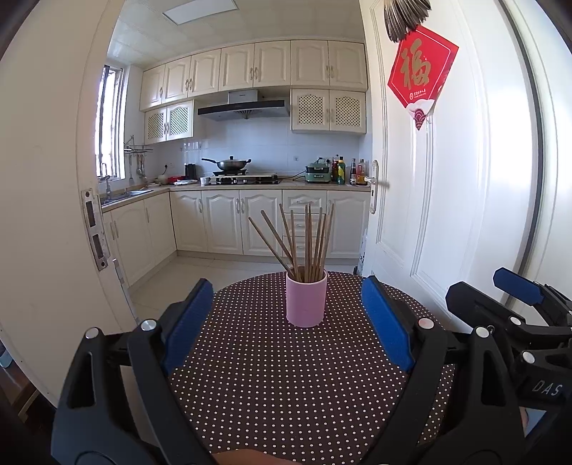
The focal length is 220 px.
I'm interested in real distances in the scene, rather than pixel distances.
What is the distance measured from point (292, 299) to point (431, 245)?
0.456 meters

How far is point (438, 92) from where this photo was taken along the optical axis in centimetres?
43.4

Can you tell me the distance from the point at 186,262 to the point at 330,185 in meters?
1.629

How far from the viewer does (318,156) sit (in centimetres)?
235.7

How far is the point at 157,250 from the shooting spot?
188.0cm

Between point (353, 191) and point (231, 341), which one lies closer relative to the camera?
point (231, 341)

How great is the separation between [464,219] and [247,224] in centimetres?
185.8

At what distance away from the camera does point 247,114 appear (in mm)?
2103

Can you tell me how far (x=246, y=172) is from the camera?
2.437 m

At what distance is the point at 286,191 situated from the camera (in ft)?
6.456

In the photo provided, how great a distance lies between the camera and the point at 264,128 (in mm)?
2312

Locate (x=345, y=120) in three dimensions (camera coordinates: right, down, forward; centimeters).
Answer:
(56.0, -100.0, 197.2)

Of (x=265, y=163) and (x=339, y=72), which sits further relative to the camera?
(x=265, y=163)

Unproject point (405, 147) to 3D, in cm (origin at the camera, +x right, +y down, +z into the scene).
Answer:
(42.0, -26.3, 68.0)

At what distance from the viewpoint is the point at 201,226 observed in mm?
2139

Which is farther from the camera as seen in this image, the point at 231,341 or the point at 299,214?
the point at 299,214

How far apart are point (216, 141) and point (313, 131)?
1.139 m

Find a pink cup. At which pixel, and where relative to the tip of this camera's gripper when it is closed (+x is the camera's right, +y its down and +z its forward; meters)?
(306, 302), offset (0.034, 0.117, 0.265)
